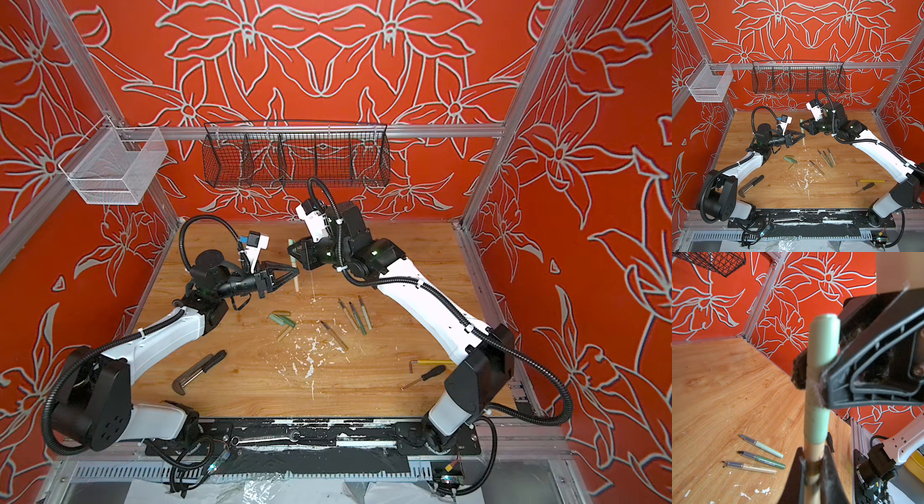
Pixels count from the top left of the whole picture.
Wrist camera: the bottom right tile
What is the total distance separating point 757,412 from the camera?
1.525ft

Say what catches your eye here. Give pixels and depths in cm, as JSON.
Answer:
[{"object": "pale green pen cap", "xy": [823, 339], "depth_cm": 5.4}]

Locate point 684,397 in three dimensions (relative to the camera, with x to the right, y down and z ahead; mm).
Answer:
(-279, 46, 378)

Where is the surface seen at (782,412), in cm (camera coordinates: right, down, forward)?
(-5.1, 11.6, 52.3)

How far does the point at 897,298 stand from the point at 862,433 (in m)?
0.765

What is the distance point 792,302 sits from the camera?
0.699 m

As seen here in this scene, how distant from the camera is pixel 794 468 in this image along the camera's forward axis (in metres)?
0.076

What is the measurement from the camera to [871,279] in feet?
1.827

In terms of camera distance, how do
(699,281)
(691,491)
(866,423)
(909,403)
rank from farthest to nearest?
(866,423) > (699,281) > (691,491) > (909,403)

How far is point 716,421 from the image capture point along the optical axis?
37.7 centimetres

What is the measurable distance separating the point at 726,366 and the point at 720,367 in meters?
0.024

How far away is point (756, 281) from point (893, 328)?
747 mm

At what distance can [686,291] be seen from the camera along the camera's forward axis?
1.480ft

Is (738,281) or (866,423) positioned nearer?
(738,281)

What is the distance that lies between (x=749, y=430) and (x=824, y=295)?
60.1cm

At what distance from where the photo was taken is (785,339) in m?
0.768

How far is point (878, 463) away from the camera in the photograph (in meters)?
0.412

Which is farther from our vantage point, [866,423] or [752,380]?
[866,423]
